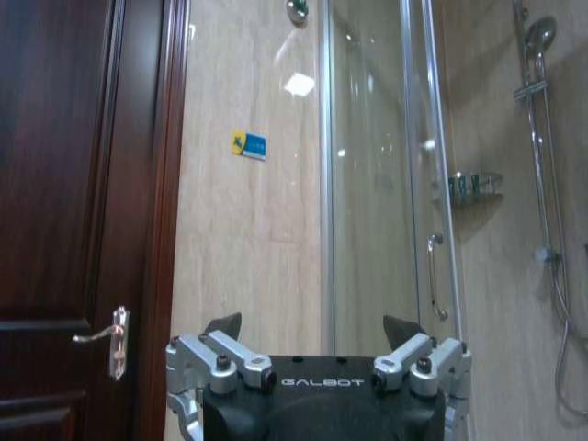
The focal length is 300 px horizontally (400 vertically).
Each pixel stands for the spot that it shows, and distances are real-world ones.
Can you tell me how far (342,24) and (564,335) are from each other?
4.175ft

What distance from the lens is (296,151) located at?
1.11m

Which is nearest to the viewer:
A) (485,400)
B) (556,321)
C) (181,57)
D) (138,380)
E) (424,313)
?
(424,313)

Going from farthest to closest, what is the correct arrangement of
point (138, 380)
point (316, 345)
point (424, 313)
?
point (316, 345), point (138, 380), point (424, 313)

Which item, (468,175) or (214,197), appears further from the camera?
(468,175)

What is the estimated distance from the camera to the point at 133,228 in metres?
0.90

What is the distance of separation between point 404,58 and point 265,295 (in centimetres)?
68.5

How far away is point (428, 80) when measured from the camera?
824mm

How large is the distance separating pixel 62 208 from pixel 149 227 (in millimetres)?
232

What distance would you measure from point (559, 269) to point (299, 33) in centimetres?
124.7

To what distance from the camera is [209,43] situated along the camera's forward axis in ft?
3.28

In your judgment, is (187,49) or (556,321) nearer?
(187,49)

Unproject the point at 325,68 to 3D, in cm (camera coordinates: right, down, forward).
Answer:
(10.7, -46.4, 121.4)

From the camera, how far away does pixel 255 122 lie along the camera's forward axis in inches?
41.21

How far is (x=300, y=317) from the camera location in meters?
1.02

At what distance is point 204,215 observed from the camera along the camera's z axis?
913 millimetres

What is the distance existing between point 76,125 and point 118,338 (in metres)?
0.48

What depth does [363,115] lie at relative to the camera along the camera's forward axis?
1.07m

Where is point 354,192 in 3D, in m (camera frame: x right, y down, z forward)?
(0.196, -0.076, 1.068)

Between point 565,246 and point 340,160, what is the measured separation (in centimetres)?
92.8

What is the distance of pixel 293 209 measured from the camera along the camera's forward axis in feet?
3.51

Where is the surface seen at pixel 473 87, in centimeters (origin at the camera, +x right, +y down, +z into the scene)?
(91.3, -52.2, 156.2)

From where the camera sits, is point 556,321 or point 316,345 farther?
point 556,321
